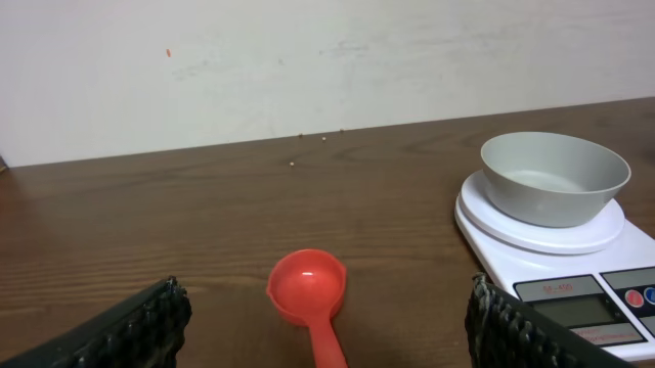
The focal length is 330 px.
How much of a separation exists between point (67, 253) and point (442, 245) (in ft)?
1.384

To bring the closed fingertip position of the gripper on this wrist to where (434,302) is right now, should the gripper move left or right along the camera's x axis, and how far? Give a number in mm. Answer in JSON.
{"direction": "right", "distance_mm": 90}

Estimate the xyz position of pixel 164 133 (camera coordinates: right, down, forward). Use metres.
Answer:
(-0.297, -0.092, 0.593)

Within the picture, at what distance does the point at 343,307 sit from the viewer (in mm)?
286

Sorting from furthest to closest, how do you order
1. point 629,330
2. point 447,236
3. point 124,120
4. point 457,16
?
1. point 124,120
2. point 457,16
3. point 447,236
4. point 629,330

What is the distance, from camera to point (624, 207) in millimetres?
364

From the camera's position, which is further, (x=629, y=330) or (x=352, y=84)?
(x=352, y=84)

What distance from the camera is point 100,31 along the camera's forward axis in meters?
0.505

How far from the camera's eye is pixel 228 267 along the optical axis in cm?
33.8

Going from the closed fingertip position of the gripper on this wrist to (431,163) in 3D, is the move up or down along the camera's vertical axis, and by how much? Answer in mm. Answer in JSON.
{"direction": "up", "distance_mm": 65}

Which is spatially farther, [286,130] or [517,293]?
[286,130]

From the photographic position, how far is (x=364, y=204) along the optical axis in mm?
410

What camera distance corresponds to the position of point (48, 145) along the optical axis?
1.932ft

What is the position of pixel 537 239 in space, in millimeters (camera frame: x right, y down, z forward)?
(179, 48, 284)

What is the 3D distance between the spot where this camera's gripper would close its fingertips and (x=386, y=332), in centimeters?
19.2

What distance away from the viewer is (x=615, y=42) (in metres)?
0.569

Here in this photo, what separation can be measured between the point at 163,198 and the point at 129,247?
0.328ft

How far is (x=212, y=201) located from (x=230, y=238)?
0.301 ft

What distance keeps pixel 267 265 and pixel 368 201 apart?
15.0cm

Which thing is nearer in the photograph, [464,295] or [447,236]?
[464,295]

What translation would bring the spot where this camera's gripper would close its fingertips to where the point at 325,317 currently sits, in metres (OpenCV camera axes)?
(-0.002, 0.068, 0.159)

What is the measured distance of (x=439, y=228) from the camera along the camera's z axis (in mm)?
361

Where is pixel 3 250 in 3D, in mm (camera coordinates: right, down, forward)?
(-391, 80, 395)

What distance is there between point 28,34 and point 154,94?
18.7cm

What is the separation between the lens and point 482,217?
1.031 ft

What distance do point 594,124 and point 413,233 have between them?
0.429 m

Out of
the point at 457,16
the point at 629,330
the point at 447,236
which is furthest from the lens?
the point at 457,16
